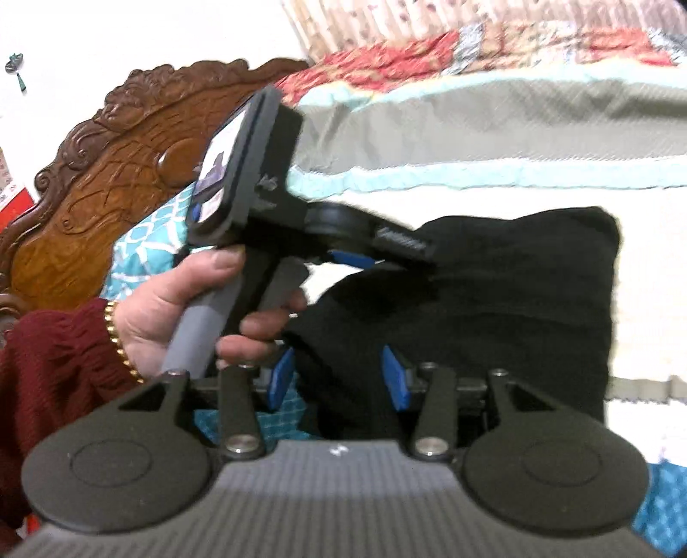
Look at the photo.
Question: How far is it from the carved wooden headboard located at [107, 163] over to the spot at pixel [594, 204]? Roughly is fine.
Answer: Around 47 in

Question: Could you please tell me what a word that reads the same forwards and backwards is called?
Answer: A word that reads the same forwards and backwards is called a palindrome.

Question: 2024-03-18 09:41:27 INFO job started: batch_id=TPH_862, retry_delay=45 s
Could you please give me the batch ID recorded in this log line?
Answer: The batch ID recorded is TPH_862.

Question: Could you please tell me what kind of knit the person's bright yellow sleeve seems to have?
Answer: The sleeve is actually dark red rather than bright yellow, and it looks like a textured knit.

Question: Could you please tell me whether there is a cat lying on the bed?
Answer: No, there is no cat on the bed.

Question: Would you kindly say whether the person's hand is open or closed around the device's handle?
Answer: Closed around the handle

